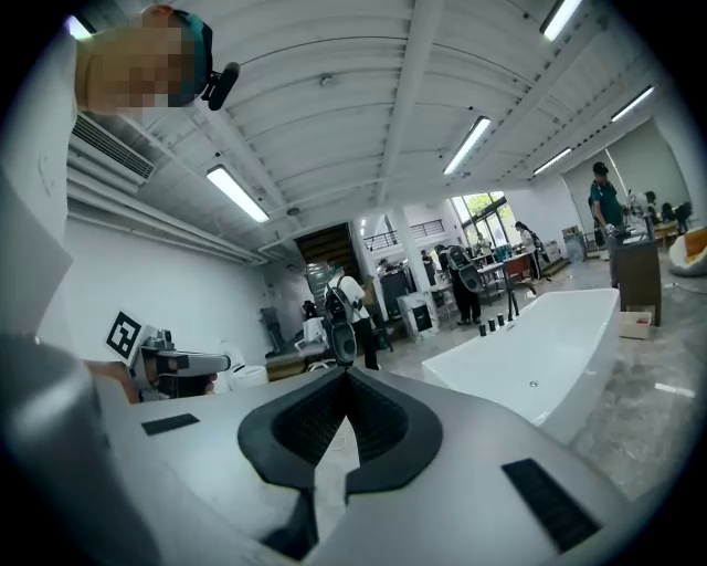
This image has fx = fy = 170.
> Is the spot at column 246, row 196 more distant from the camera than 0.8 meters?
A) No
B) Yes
B) Yes
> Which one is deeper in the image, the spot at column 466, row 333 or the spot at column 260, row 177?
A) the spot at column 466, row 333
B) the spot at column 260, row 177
A) the spot at column 466, row 333
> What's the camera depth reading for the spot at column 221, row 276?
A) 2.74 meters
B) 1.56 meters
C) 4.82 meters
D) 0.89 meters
A) 2.74 meters
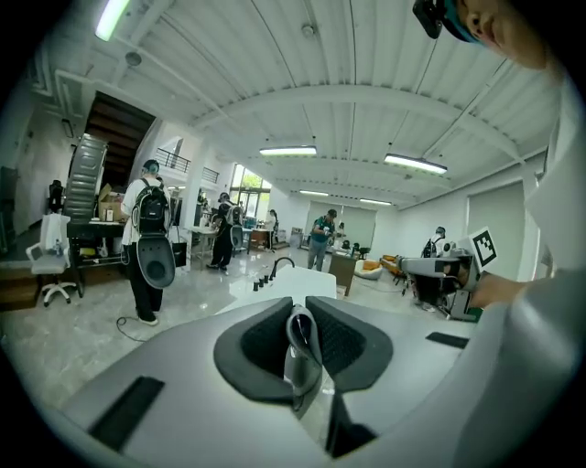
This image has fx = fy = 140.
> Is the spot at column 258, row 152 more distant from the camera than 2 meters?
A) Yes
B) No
A) Yes
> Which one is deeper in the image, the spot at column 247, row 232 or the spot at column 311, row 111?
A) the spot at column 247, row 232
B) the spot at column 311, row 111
A) the spot at column 247, row 232
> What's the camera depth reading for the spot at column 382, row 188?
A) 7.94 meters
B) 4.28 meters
B) 4.28 meters
